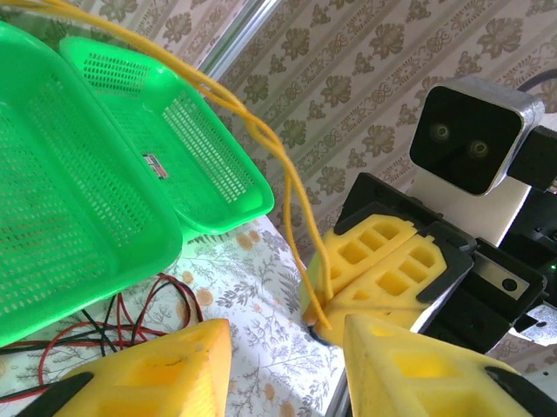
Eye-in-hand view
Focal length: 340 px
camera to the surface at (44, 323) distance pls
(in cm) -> 24.9 centimeters
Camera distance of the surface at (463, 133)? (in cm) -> 14.4 centimeters
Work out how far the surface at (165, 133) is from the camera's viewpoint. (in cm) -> 68.5 centimeters
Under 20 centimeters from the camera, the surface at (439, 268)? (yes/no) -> Yes
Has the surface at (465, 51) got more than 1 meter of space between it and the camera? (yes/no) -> No
